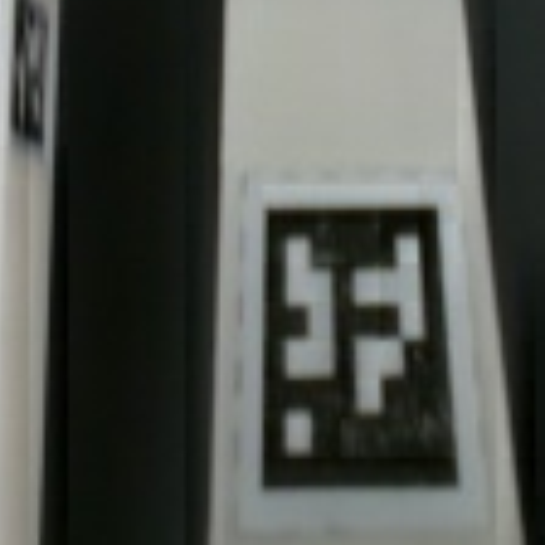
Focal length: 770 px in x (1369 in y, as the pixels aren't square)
1. how far away is the point at (51, 357) from the point at (167, 420)
Use cm. Round it. Use a full sentence.
The distance from the point at (167, 420) to the point at (51, 357) is 3 centimetres.
2. What's the camera's distance to the point at (51, 357) (cm)? Round it. Use a full sentence.
Seen from the camera, the point at (51, 357) lies at a depth of 19 centimetres.
3. Estimate depth: the point at (508, 17). Use cm. Round it. Use a full sentence.
The point at (508, 17) is at a depth of 19 centimetres.
4. Give me the range from the camera to the point at (542, 352). Use cm. Round it. Use a full sentence.
The depth of the point at (542, 352) is 19 centimetres.
5. The point at (143, 279) is less than 10 centimetres from camera, true?
No
6. Q: distance between the point at (143, 279) and the point at (201, 464) (cm)? Round it. Use a full sentence.
The vector from the point at (143, 279) to the point at (201, 464) has a length of 3 centimetres.
7. What is the distance between the camera and the point at (187, 352) (cm)? Round it. Use a full sentence.
The point at (187, 352) appears at a camera distance of 19 centimetres.
8. Any idea how far the point at (542, 352) is from the point at (187, 352) (cm)? Round it. Use a full sentence.
From the point at (542, 352) to the point at (187, 352) it is 9 centimetres.
